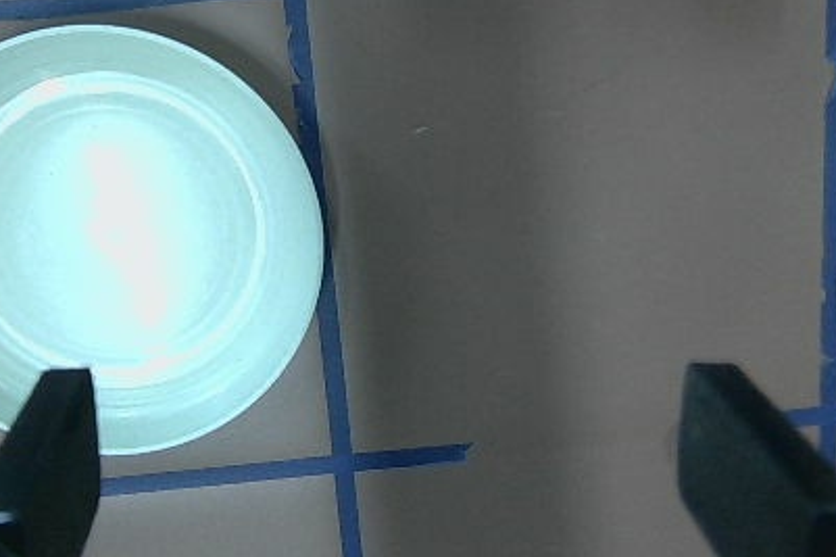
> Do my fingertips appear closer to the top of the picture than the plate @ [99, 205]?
No
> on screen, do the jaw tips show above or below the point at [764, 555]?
Above
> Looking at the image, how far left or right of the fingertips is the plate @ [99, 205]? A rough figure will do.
Left by 5 inches
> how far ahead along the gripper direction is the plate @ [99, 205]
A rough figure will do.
11 inches
